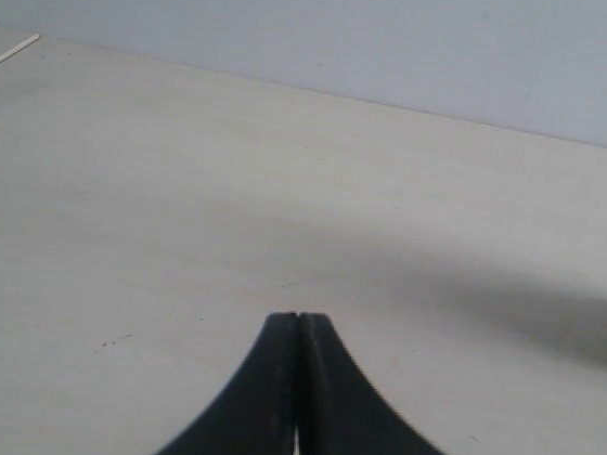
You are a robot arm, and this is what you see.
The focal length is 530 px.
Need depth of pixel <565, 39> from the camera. Roughly 23.5 in.
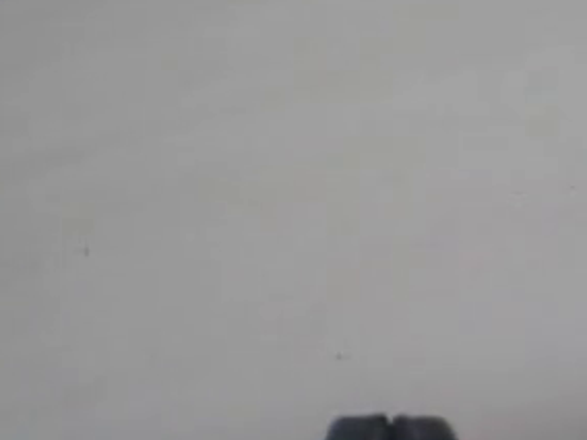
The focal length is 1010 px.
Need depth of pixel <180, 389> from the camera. Roughly 16.2 in.
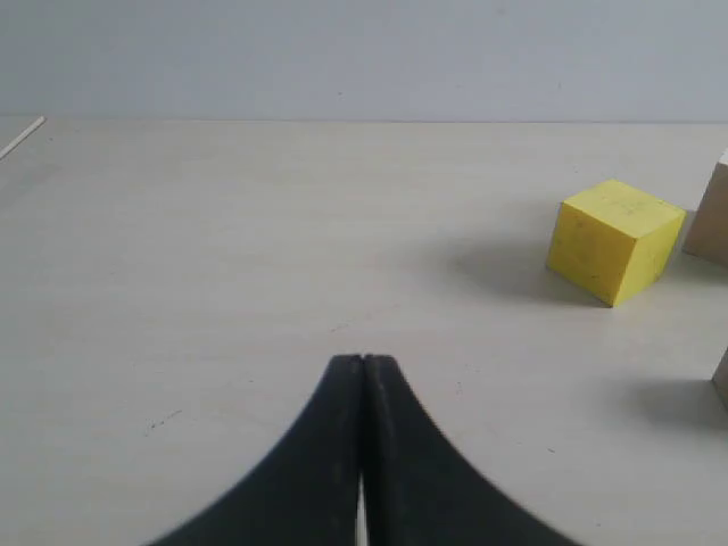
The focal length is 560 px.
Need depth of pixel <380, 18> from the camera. Roughly 23.6 in.
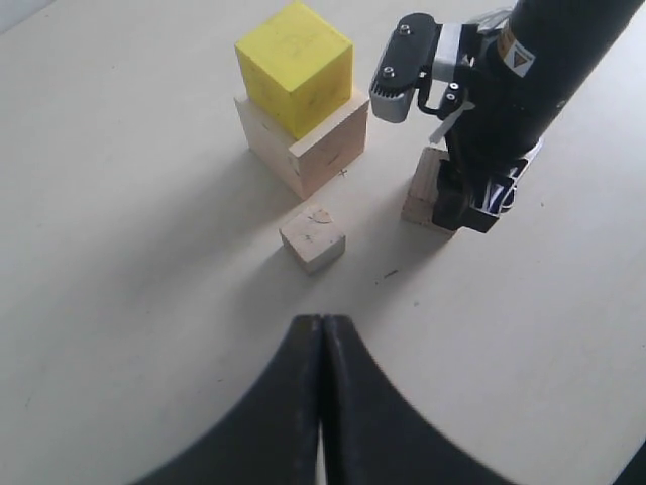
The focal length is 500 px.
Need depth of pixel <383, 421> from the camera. Roughly 2.9 in.
